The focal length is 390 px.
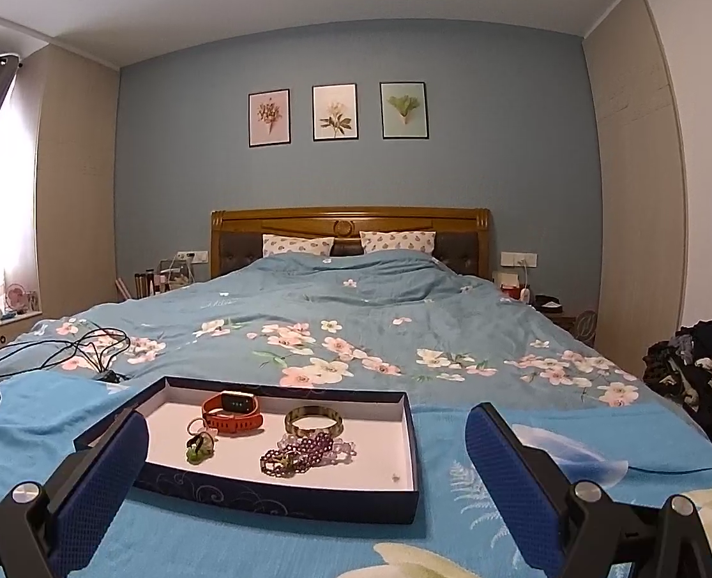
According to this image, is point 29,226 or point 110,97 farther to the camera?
point 110,97

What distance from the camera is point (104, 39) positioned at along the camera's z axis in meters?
1.927

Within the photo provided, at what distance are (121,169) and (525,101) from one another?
3030 millimetres

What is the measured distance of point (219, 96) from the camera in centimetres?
244.3

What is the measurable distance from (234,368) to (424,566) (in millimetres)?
544

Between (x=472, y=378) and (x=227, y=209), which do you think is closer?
(x=472, y=378)

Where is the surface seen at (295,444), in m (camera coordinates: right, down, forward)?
(-0.054, 0.147, 0.345)

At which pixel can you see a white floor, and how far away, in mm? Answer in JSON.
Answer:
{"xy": [379, 452], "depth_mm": 354}

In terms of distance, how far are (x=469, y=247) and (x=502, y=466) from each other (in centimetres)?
232.8

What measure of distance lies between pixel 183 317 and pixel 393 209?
154.5 centimetres

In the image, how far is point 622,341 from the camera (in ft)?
6.560

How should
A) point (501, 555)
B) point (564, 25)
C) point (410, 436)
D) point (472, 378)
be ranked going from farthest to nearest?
point (564, 25) → point (472, 378) → point (410, 436) → point (501, 555)

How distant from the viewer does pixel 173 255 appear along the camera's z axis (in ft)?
8.691

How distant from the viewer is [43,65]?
5.572 feet

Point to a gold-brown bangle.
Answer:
(313, 422)

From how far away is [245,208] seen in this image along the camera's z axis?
254.0cm

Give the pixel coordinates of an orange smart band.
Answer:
[234,411]

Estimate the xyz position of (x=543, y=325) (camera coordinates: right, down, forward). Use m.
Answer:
(0.622, 0.114, 1.185)

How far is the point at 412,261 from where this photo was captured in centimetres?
207.8

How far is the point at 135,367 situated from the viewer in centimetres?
80.1
